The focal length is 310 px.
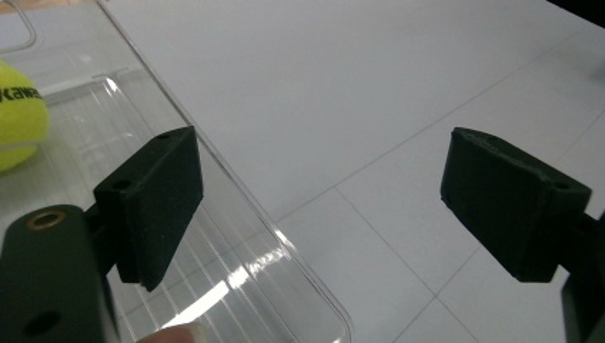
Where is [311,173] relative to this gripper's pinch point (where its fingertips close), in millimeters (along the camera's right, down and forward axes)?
(2, 6, 104)

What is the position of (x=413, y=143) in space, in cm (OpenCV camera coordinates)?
(8.8, -2.3, 24.8)

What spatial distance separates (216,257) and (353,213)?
0.087 meters

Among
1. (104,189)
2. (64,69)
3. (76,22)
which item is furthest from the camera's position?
(76,22)

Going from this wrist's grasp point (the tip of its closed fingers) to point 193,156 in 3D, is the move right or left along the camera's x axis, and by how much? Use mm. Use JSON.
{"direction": "left", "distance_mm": 39}

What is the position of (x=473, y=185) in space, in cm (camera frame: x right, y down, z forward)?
(4.9, 0.4, 8.8)

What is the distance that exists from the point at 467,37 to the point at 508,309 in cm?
32.9

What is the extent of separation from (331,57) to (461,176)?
23.7 cm

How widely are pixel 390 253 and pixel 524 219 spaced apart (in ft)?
0.391

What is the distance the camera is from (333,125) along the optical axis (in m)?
0.244

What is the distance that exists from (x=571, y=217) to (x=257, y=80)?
232 millimetres

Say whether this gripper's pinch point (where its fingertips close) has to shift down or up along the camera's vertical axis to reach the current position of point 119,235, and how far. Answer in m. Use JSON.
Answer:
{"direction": "down", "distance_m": 0.019}

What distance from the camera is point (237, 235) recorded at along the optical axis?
0.175 m

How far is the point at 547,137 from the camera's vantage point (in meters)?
0.286

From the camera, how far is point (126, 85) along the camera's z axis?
0.231 metres

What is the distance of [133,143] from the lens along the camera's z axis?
0.653 ft

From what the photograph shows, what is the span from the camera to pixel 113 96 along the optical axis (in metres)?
0.221

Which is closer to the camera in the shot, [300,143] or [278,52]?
[300,143]

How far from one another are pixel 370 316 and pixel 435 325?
0.126ft

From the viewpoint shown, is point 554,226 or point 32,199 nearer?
point 554,226

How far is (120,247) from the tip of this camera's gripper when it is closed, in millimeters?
63

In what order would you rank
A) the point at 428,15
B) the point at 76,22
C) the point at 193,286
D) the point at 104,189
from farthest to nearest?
the point at 428,15, the point at 76,22, the point at 193,286, the point at 104,189

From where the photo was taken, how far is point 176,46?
0.269m

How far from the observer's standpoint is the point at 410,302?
0.170 meters

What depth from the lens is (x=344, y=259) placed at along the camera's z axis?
0.584ft

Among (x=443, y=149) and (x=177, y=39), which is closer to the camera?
(x=443, y=149)

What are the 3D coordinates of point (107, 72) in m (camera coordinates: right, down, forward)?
(-0.150, -0.077, 0.236)
